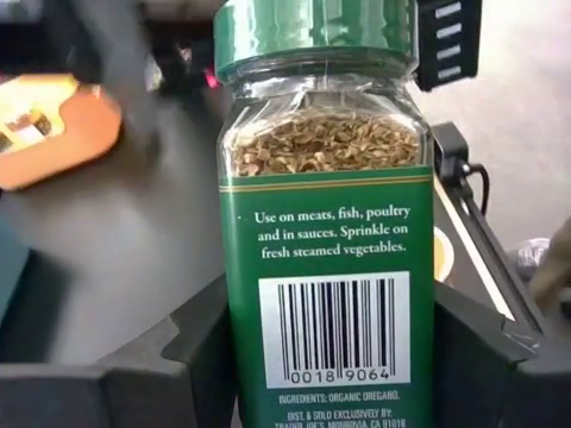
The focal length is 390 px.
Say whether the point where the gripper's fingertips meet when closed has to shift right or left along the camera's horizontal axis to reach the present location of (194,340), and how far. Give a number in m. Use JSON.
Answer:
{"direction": "left", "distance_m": 0.027}

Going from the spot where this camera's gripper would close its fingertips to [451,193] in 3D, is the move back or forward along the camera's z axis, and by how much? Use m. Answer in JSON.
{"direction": "forward", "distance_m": 0.310}

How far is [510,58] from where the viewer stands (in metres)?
1.874

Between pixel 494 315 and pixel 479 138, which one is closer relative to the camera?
pixel 494 315

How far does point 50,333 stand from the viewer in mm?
464

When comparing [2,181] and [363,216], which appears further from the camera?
[2,181]

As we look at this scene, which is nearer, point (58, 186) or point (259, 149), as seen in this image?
point (259, 149)

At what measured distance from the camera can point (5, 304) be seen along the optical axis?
51.6 centimetres

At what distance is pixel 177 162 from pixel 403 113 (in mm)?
582

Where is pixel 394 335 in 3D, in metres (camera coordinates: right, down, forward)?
(0.022, 0.025, 0.077)

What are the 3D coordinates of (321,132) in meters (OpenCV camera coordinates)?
(0.007, -0.016, 0.075)

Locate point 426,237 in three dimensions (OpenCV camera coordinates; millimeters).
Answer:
(28, 5, 76)

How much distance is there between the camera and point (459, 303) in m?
0.081

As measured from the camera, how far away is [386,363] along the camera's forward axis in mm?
78

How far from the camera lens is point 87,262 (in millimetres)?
529

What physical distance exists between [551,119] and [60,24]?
186.5 cm

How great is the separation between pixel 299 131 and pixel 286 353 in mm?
45

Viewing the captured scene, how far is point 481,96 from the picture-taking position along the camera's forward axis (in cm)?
176.1

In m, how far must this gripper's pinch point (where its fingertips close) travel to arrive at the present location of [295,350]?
0.033

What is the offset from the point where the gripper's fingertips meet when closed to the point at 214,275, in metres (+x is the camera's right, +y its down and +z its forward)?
(-0.093, 0.051, 0.337)

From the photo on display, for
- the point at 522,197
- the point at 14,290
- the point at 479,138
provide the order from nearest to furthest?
the point at 14,290 → the point at 522,197 → the point at 479,138

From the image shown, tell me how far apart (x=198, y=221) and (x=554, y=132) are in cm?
158.4

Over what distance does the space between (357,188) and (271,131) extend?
20mm

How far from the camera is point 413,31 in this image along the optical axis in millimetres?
80

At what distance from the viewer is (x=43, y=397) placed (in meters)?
0.035

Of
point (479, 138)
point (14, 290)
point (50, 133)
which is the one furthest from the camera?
point (479, 138)

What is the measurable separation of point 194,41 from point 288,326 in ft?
0.512
